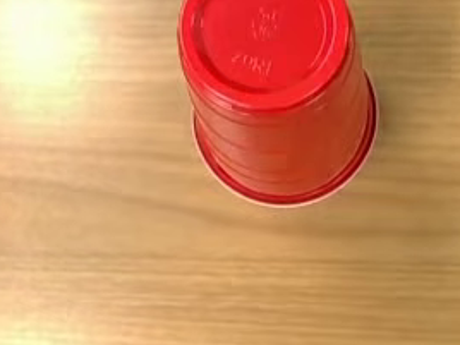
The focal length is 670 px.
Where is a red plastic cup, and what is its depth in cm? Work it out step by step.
Location: (282, 95)
Endpoints: (193, 101), (359, 51)
Span in the image = √((359 - 193)² + (101 - 51)²) = 173 px
Real span ≈ 6.6 cm
Distance = focal length · real span / span in the image = 670 · 6.6 / 173 = 25.6 cm
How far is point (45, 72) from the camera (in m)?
0.352
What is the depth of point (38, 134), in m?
0.348
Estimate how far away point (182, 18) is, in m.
0.244
